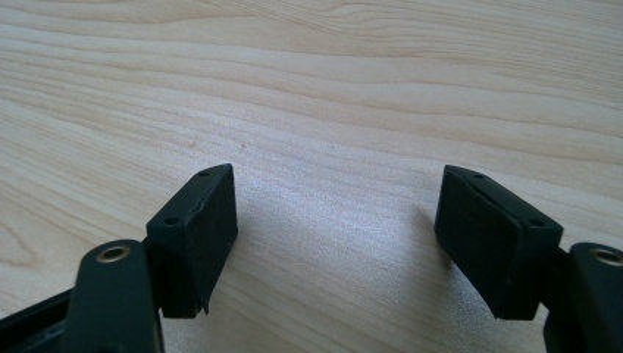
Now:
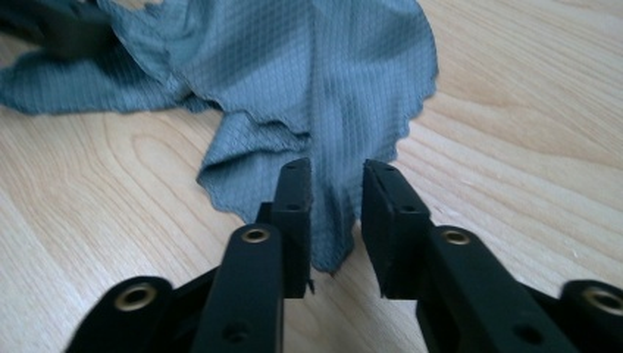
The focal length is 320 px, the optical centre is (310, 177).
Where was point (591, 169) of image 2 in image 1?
[201, 23]
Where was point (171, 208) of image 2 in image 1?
out of view
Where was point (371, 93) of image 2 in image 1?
out of view
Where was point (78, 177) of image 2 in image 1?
out of view
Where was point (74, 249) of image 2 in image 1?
out of view
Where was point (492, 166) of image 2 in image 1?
[115, 44]
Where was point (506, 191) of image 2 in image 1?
[123, 58]
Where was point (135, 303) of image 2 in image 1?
on the gripper
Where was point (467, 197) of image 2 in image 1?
[87, 72]
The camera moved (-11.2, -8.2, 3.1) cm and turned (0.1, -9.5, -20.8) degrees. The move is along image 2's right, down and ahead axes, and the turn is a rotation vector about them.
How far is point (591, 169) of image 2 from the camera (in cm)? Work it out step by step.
Same point in image 1: (201, 23)
Lens distortion: small
With the camera's turn undone = (201, 23) rotated by (-0.1, 9.5, 20.8) degrees = (315, 9)
Shift in x = 315 − 591 = -276 px
Pixels from centre = 315 − 310 = 5 px
Depth = (focal length × move right − pixels from centre × move ahead) ÷ shift = (320 × (-11.2) − 5 × 3.1) ÷ (-276) = (-3584 − 15.5) ÷ (-276) = -3599.5 ÷ (-276) = 13.0 cm
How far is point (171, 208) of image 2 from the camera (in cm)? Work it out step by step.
Same point in image 1: out of view, so can't triangulate
Depth by eye ≈ 11.7 cm
